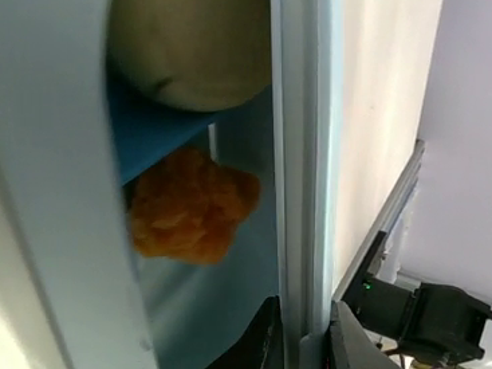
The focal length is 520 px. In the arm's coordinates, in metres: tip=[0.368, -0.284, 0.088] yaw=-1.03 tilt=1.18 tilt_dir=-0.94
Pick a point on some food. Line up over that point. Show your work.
Food: at (189, 201)
Where the gripper would land: (164, 258)
Offset right in the picture ≈ 0.013 m
Offset up in the picture ≈ 0.014 m
Picture right, in the arm's axes = (cos(yaw), sin(yaw)) = (cos(-1.03), sin(-1.03)) = (0.515, -0.857)
Picture up, in the arm's axes = (-sin(yaw), cos(yaw)) = (0.857, 0.515)
Move = offset right · picture right + offset up · picture up = 0.013 · (0.515, -0.857) + 0.014 · (0.857, 0.515) = (0.019, -0.004) m
Target = tip + move = (0.368, -0.284) + (0.019, -0.004) = (0.387, -0.288) m
Distance to move = √(0.019² + (-0.004)²) = 0.019 m
Lined up before the move (within 0.02 m)? 0.019 < 0.02, so yes
